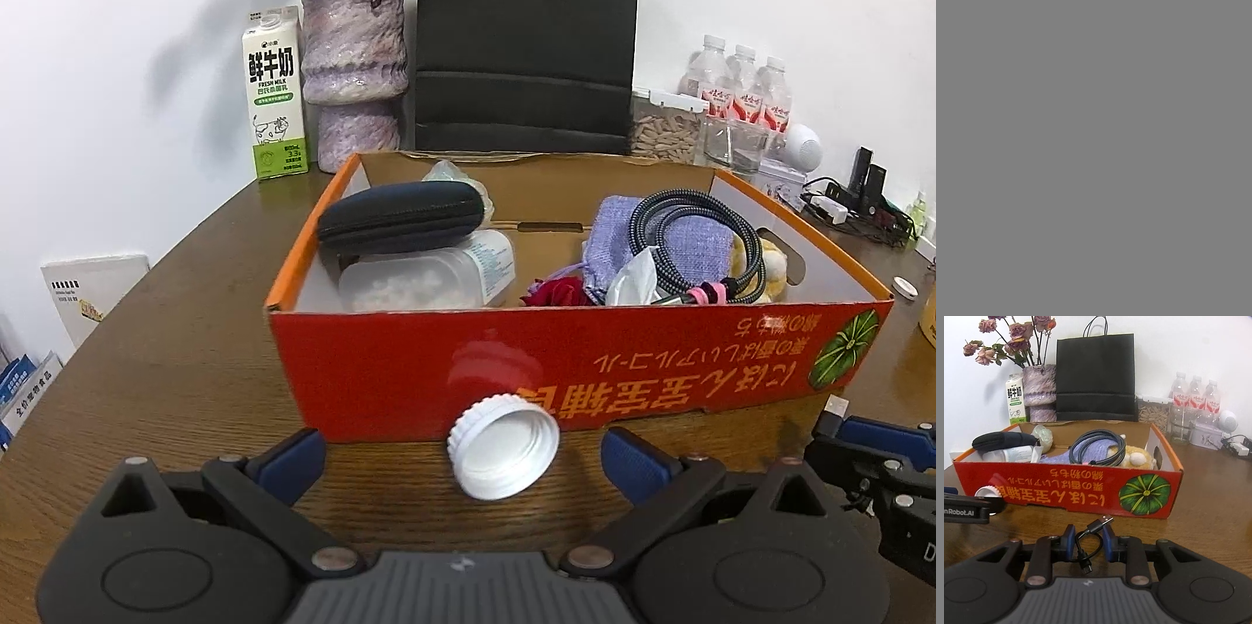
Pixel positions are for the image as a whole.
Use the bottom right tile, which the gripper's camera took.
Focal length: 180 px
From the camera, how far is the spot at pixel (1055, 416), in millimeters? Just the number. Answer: 614
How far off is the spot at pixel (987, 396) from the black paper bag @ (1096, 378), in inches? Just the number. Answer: 23.3
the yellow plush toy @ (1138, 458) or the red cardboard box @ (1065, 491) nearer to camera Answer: red cardboard box
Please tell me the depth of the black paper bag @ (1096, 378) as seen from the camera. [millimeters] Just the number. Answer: 486
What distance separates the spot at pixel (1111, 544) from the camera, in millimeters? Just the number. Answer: 96
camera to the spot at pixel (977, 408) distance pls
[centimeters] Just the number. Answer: 74.5
